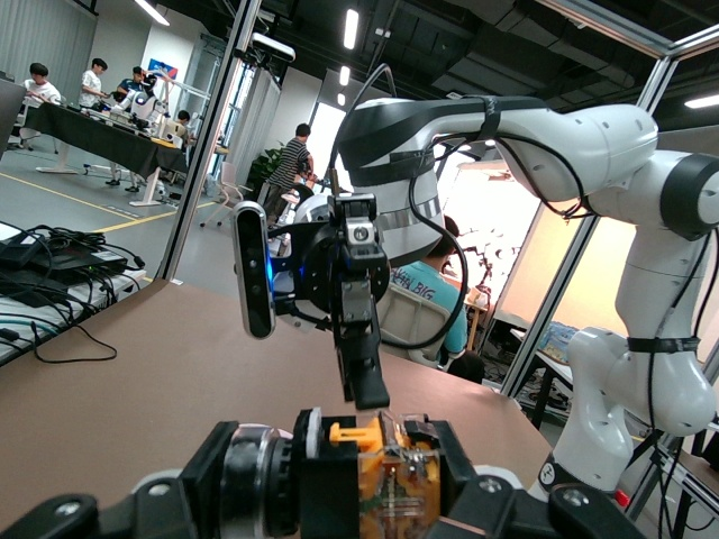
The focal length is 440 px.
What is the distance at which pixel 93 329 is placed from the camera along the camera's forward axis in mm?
953

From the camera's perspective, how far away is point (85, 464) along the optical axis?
1.980ft

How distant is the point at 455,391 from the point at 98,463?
3.479 feet

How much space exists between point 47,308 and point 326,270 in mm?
902

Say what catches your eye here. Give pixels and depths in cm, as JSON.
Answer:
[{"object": "switch", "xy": [393, 478], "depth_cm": 12.3}]

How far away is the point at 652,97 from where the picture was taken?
1.347 m

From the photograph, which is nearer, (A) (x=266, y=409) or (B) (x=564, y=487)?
(B) (x=564, y=487)

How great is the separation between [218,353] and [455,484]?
40.67 inches

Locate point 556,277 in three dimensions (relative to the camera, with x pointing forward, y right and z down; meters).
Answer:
(1.556, 0.695, 0.013)

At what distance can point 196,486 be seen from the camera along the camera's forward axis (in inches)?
4.52

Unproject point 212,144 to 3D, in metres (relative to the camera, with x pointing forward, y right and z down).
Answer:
(1.317, -0.456, -0.396)

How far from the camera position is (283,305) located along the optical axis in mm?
352

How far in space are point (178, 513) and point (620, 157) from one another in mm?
600

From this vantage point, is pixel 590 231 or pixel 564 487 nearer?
pixel 564 487

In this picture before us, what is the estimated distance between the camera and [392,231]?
473 millimetres

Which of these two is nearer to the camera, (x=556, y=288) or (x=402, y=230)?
(x=402, y=230)

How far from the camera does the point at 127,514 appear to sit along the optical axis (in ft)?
0.355

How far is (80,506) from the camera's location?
0.103 m
